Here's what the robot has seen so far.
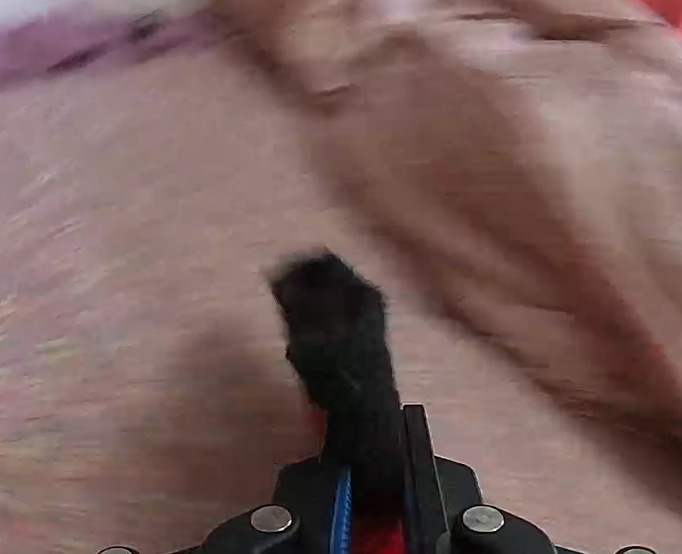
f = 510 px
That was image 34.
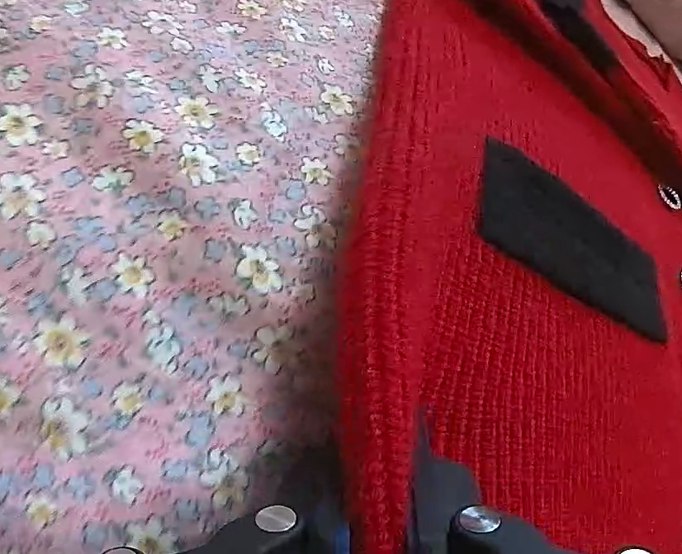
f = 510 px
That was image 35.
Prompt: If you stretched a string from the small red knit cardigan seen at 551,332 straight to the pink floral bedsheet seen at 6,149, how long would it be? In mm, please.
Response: 164 mm

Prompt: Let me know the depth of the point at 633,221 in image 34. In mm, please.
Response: 240 mm

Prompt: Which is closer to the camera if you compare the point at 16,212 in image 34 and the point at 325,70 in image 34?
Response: the point at 16,212 in image 34

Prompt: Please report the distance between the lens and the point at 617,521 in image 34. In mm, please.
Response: 210 mm

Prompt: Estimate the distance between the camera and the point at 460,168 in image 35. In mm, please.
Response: 159 mm

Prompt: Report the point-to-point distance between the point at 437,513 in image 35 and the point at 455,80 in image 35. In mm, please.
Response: 152 mm

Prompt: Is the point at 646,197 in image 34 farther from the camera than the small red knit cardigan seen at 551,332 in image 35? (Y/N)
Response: Y

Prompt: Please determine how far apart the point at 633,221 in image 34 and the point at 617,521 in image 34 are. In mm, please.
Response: 161 mm

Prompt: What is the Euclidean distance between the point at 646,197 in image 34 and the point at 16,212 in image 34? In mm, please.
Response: 322 mm

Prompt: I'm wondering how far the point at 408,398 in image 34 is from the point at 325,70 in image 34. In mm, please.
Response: 254 mm

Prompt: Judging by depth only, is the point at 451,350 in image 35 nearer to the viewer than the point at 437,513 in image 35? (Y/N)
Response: N

